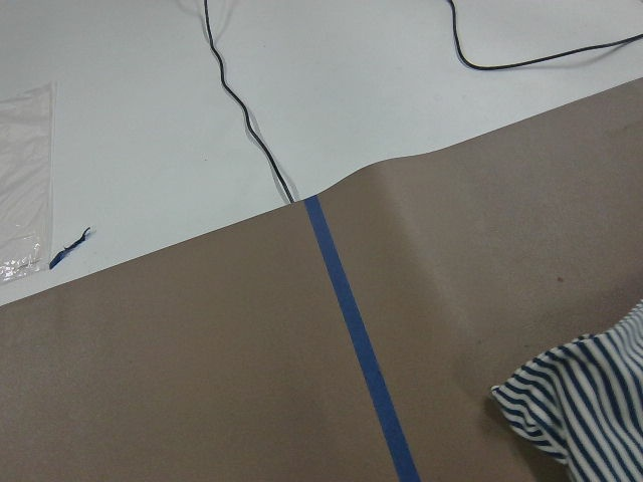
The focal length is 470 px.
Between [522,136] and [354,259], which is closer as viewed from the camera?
[354,259]

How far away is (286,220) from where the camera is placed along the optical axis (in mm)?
327

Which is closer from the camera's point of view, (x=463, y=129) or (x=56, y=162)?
(x=463, y=129)

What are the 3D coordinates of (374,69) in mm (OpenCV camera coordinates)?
(59, -197, 529)

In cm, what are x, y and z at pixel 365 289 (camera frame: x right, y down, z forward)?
(2.7, 2.9, 29.1)

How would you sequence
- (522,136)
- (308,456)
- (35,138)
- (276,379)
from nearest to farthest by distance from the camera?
(308,456) < (276,379) < (522,136) < (35,138)

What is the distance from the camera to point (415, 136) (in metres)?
0.474

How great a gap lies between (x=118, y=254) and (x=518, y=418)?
39.1cm

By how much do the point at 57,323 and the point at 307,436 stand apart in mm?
193

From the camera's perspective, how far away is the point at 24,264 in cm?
48.5

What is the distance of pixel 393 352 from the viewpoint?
0.270m

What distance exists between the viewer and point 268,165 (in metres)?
0.491

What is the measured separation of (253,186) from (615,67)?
1.261ft

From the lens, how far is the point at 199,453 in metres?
0.265

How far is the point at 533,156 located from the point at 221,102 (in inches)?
14.45

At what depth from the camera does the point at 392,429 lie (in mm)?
251

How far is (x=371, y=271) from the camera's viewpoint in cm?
29.6

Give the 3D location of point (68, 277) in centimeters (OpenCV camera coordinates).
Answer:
(-25.4, 3.4, 46.8)

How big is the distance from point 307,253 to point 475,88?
29.8cm

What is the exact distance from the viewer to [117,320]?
0.315 meters

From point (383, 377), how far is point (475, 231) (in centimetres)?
10.9

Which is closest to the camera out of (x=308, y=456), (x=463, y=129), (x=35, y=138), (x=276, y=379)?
(x=308, y=456)

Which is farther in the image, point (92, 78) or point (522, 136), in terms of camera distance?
point (92, 78)
